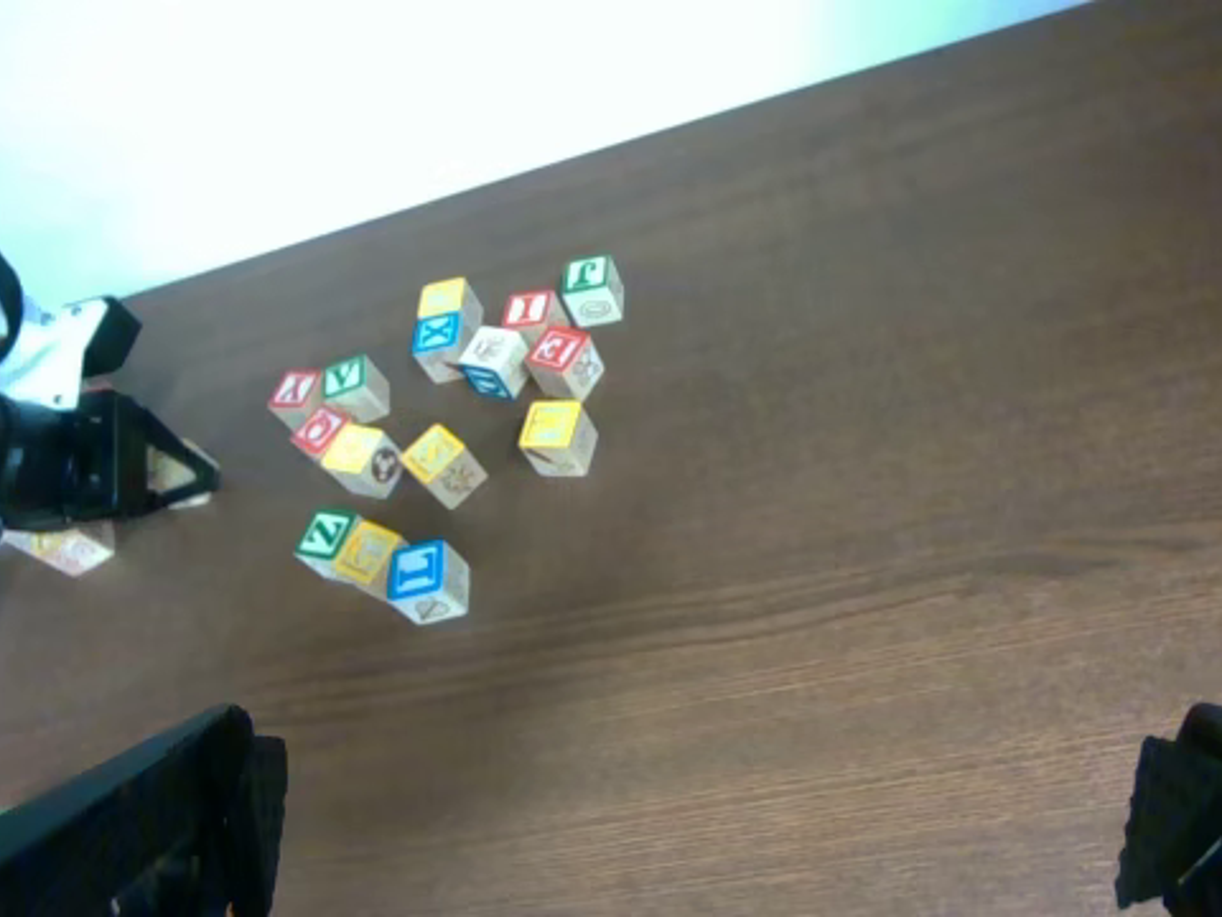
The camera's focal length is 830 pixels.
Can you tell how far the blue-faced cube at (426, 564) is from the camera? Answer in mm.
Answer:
422
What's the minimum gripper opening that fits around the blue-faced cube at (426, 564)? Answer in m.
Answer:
0.04
